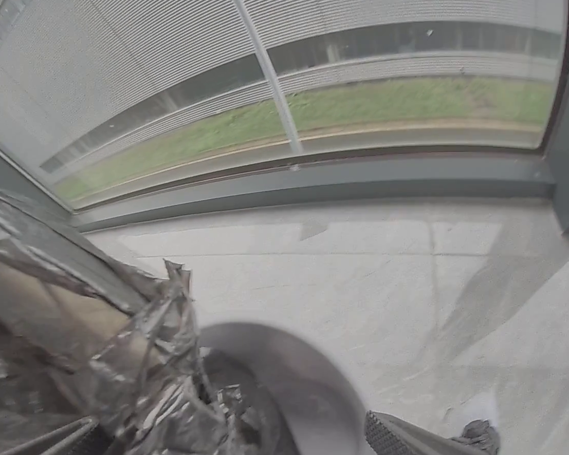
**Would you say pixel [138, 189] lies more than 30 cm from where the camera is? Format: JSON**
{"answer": true}

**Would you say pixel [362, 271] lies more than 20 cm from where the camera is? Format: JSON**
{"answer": true}

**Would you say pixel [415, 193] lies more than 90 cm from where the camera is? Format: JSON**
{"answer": false}

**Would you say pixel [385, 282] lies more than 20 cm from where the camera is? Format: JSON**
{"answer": true}

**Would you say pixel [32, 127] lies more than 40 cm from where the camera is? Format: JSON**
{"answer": true}

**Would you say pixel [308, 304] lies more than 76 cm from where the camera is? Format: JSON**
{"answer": false}

